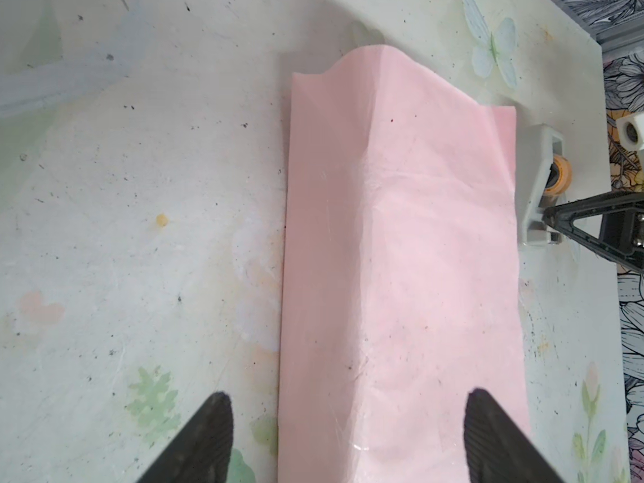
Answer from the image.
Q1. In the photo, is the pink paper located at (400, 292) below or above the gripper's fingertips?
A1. In the photo, the pink paper located at (400, 292) is above the gripper's fingertips.

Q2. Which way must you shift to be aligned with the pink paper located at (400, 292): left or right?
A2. Right, judging by the image.

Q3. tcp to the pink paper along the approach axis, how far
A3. Roughly 9 centimetres.

